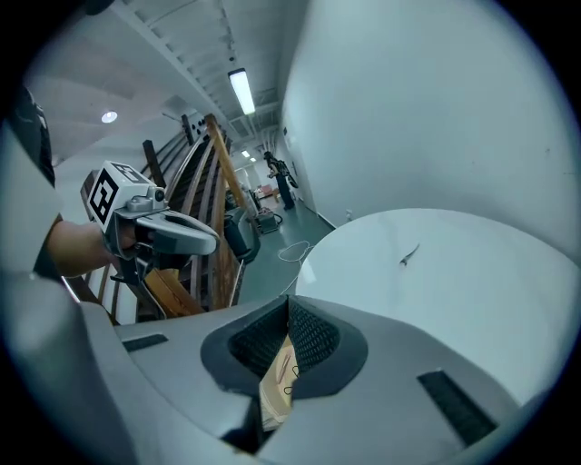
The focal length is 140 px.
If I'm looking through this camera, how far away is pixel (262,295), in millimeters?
That's 1277 mm.
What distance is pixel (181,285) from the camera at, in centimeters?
It's roughly 54.0 cm from the lens.
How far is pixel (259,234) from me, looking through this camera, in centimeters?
Close to 262.5 cm.
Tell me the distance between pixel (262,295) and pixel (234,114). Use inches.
Looks like 134.0 in.
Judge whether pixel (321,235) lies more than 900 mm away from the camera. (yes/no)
yes
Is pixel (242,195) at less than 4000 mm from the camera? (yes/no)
yes
